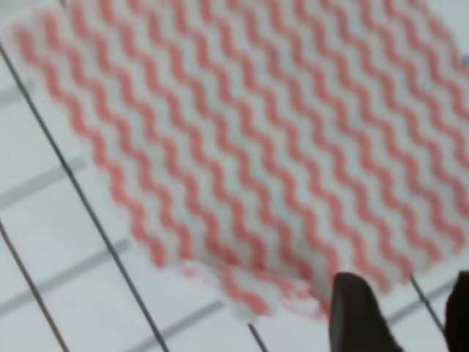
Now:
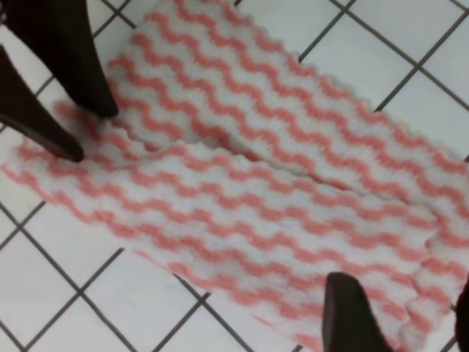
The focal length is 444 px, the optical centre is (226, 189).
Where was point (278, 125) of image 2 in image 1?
[372, 36]
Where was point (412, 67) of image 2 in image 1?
out of view
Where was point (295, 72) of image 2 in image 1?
out of view
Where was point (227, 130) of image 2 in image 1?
[322, 25]
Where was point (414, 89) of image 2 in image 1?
out of view
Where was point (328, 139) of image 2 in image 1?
[415, 65]
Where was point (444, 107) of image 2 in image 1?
out of view
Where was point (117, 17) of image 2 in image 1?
out of view
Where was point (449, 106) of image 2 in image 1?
out of view
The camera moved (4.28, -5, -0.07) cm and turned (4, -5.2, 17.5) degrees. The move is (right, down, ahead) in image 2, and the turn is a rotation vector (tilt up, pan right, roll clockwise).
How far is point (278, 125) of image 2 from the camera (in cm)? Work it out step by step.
Same point in image 1: (372, 36)
Lens distortion: small
Without the rotation = (372, 36) rotated by (-4, 5.2, -17.5) degrees = (364, 23)
Shift in y = 23 - 125 = -102 px
Pixels from centre = 23 - 189 = -166 px
Depth = (focal length * move down - pixels from centre * move ahead) / shift = (444 * (-5) - (-166) * (-0.07)) / (-102) = (-2220 - 11.62) / (-102) = -2231.62 / (-102) = 21.9 cm
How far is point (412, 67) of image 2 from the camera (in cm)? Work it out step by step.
Same point in image 1: out of view, so can't triangulate
Depth by eye ≈ 22.3 cm
